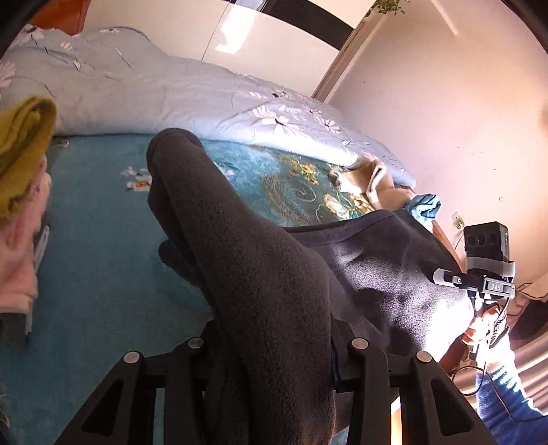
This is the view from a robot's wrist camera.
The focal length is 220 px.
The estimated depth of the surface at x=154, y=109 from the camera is 0.453 meters.
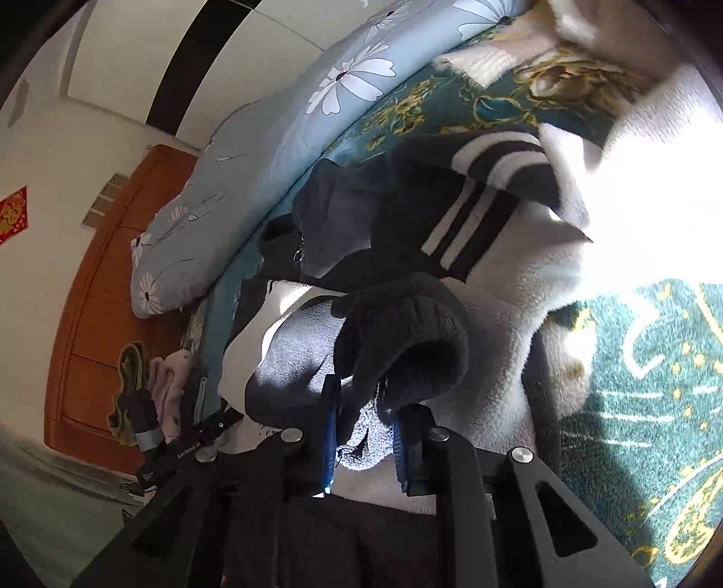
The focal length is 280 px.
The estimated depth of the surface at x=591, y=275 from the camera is 0.081 meters.
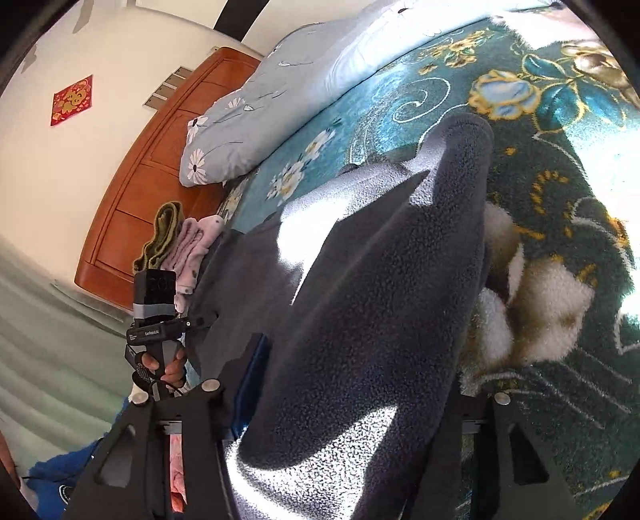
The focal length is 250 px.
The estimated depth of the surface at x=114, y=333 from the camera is 0.920 meters.
